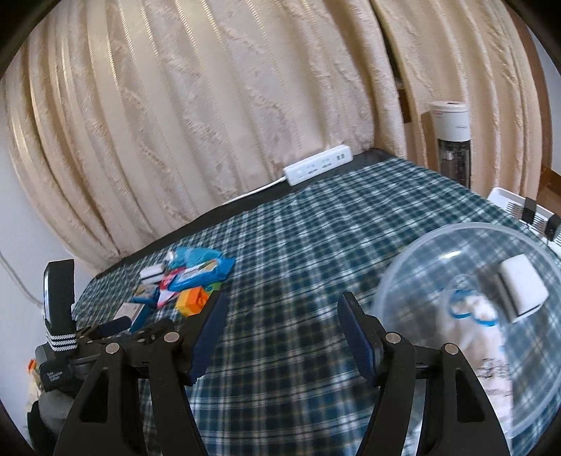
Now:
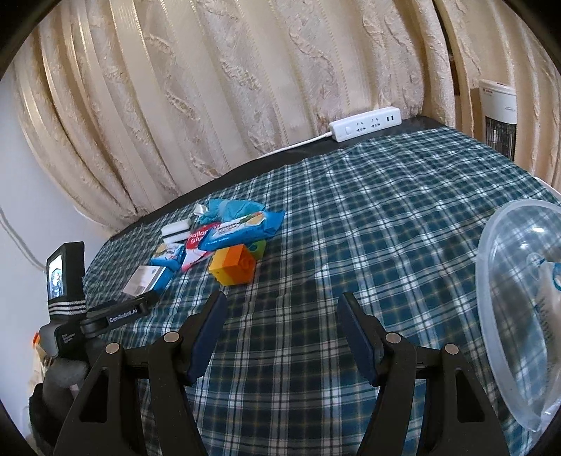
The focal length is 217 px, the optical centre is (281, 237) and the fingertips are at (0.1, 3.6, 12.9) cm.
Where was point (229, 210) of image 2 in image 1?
[192, 258]
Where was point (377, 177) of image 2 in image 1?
[316, 220]
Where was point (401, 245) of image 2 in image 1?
[323, 282]
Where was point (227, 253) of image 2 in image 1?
[189, 294]
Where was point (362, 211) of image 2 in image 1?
[297, 254]
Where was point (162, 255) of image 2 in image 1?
[141, 294]
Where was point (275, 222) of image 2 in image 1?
[225, 268]
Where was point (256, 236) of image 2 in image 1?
[210, 280]
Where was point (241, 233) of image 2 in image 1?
[199, 277]
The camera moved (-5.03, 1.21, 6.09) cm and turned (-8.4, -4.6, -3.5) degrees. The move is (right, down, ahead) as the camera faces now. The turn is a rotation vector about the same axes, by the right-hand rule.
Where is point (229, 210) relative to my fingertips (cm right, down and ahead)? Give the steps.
Same point in image 1: (192, 258)
Lens distortion: too large to triangulate
Depth by eye ≈ 29.0 cm
Right of the camera ≈ -7.1 cm
Down from the camera ≈ -3.7 cm
From the fingertips = (right, down, depth) - fingertips = (-7.1, -3.7, 29.0) - (0.1, 3.6, 12.9) = (-7.2, -7.3, 16.1) cm
Between the fingers? no
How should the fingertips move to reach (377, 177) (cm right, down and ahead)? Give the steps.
Same point in image 1: (316, 220)
Lens distortion: too large to triangulate
Depth by eye ≈ 28.7 cm
Right of the camera ≈ 14.1 cm
Down from the camera ≈ -8.9 cm
From the fingertips = (right, down, depth) - fingertips = (14.1, -8.9, 28.7) - (0.1, 3.6, 12.9) = (14.0, -12.5, 15.8) cm
Between the fingers? no
